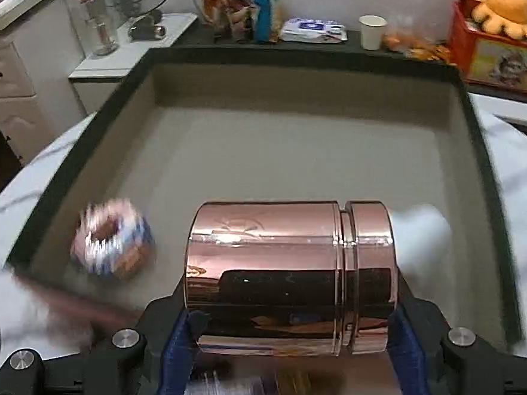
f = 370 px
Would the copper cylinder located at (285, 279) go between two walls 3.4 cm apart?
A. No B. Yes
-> A
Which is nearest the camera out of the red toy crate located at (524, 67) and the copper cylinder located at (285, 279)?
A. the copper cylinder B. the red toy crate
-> A
